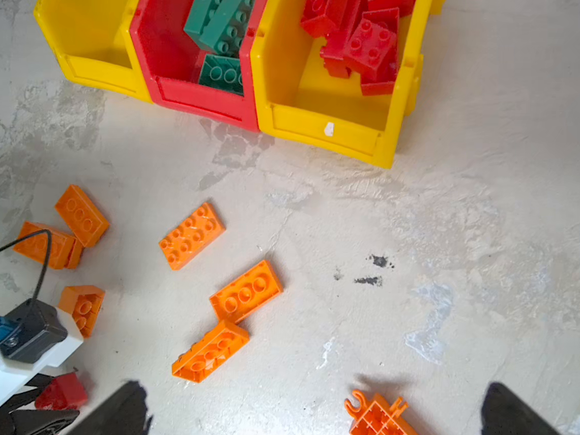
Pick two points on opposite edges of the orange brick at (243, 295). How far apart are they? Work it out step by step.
Actual span ~ 6.5 cm
Edge pixels: (217, 314), (275, 274)
Span in the image = sqrt((275 - 217)**2 + (314 - 274)**2) = 70 px
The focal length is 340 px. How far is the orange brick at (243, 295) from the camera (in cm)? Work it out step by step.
Depth = focal length * actual span / span in the image = 340 * 6.5 / 70 = 31.6 cm
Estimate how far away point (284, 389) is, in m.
0.301
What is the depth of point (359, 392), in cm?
27.2
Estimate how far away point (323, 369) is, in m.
0.295
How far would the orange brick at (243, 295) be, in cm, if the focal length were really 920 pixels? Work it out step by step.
Depth = focal length * actual span / span in the image = 920 * 6.5 / 70 = 85.4 cm
